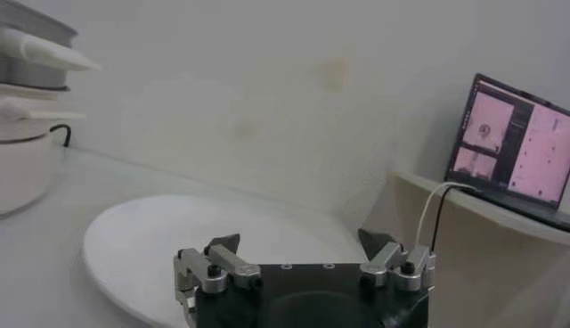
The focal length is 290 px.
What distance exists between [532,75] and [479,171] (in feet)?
1.082

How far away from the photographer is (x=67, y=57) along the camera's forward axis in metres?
0.300

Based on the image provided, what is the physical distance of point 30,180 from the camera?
353mm

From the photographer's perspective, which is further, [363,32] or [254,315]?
[363,32]

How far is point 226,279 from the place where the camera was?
148mm

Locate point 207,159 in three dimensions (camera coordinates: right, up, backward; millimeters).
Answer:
(-187, 22, -684)

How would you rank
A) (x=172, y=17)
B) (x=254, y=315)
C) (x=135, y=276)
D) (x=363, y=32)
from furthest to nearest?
1. (x=363, y=32)
2. (x=172, y=17)
3. (x=135, y=276)
4. (x=254, y=315)

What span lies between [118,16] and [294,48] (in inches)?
14.88

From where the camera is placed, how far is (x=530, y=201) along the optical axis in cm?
74.7

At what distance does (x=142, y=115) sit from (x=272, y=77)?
30.2 centimetres

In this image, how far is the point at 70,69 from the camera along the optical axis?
31.5 centimetres

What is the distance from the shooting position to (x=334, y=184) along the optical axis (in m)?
0.751

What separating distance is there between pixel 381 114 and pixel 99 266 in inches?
26.13

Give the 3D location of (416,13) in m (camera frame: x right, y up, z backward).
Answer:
(0.309, 0.372, -0.696)

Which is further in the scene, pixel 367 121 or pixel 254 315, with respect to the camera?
pixel 367 121

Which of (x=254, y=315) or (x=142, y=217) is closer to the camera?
(x=254, y=315)

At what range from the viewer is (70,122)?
62.0 centimetres

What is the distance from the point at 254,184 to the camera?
715 millimetres

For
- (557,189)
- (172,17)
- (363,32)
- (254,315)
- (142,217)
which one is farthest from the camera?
(557,189)

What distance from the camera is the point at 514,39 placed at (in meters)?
0.753

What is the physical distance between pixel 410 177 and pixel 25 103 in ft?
2.378

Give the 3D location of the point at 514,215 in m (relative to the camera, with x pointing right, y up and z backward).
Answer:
(0.368, -0.074, -0.471)

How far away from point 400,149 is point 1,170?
75.3 cm
